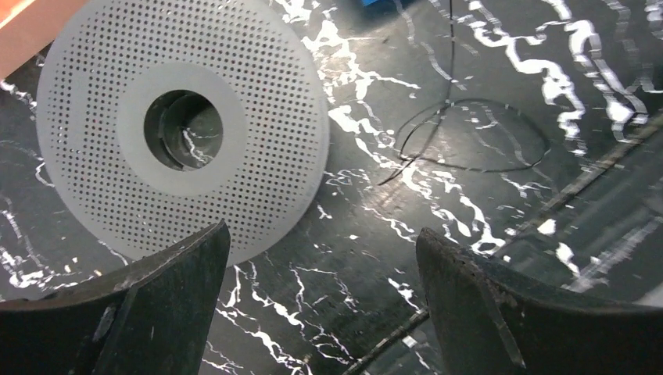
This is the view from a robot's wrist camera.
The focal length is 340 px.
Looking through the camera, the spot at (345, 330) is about 321 millimeters away.
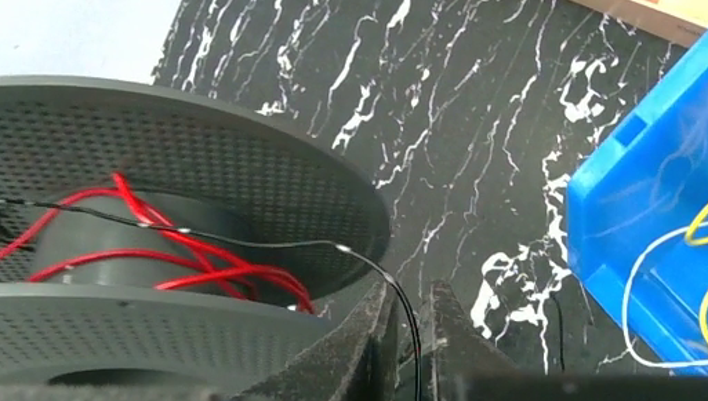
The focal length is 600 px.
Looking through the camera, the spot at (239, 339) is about 173 millimeters away.
